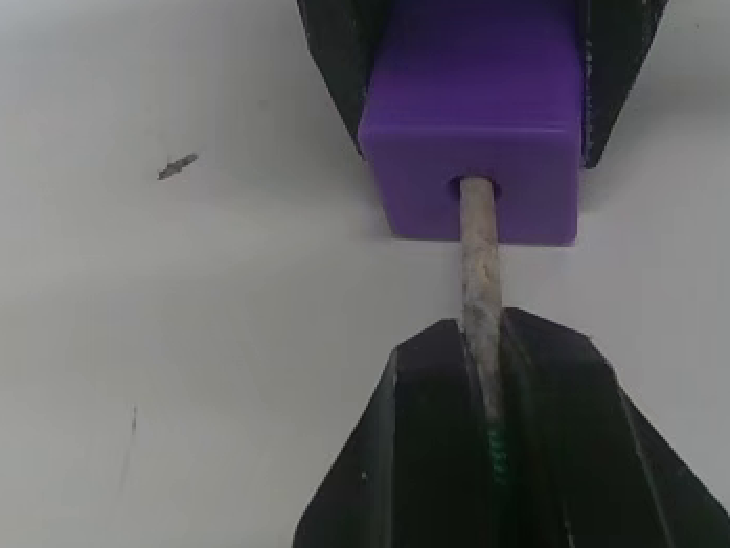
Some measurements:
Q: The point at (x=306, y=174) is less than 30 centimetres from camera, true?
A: yes
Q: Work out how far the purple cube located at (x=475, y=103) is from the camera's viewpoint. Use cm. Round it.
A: I'd estimate 10 centimetres.
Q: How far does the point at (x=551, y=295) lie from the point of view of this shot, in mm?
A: Roughly 117 millimetres.
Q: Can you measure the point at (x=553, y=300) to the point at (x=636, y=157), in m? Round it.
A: My estimate is 0.03 metres.
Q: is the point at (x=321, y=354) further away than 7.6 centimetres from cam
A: yes
